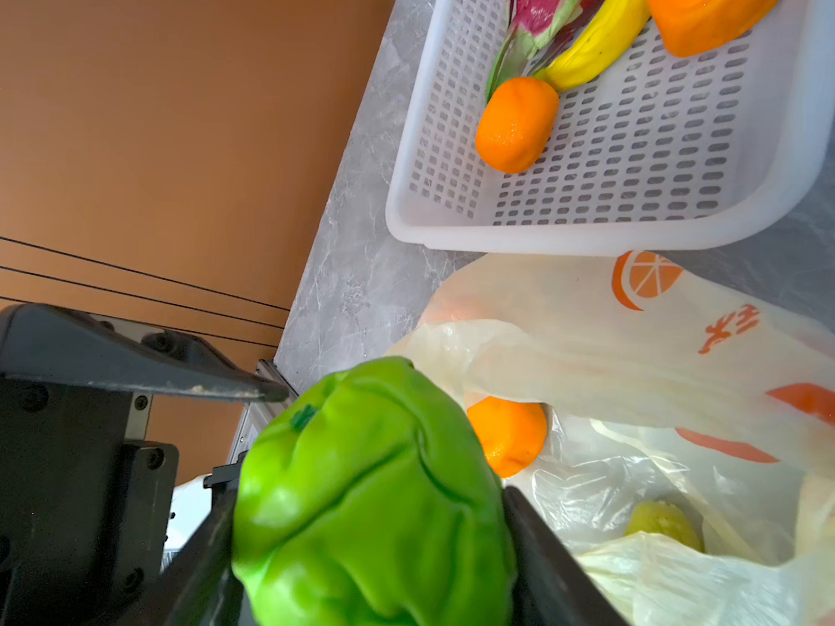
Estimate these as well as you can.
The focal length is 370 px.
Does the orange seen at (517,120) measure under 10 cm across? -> Yes
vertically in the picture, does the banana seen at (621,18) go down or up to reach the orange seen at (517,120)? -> Down
